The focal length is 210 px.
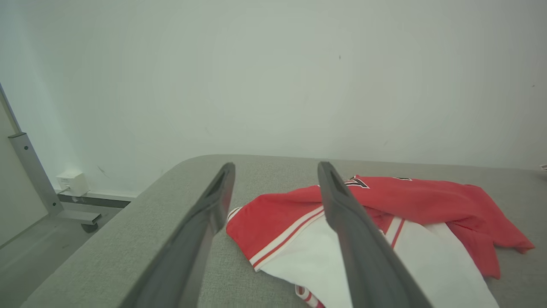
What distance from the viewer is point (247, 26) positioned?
55.4 centimetres

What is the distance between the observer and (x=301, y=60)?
0.576 metres

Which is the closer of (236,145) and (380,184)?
(380,184)

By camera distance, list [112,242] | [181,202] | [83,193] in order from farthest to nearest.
1. [83,193]
2. [181,202]
3. [112,242]

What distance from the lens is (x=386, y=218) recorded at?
0.891 feet

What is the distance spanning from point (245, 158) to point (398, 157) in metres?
0.494

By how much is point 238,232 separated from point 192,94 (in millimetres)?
525

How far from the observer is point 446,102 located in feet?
1.908

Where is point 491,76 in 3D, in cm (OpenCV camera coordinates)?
(61.0, -24.6, 54.4)

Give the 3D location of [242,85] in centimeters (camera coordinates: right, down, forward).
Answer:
(-9.4, -23.2, 61.3)

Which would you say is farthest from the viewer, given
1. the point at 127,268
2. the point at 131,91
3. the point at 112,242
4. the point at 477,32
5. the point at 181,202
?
the point at 131,91

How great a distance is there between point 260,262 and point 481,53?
0.770 meters

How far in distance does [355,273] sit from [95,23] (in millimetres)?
876

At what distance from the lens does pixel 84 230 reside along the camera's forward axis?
0.721m

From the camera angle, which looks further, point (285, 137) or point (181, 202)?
point (285, 137)

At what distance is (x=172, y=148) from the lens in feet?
2.324

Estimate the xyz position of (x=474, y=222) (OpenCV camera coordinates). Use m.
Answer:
(0.256, 0.076, 0.253)

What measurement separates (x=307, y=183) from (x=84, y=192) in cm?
93.8

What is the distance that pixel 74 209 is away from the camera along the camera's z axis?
2.490 feet

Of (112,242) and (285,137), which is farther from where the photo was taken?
(285,137)

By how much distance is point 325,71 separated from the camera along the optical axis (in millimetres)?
581

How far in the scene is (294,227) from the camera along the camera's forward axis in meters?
0.260

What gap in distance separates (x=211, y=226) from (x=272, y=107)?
584mm
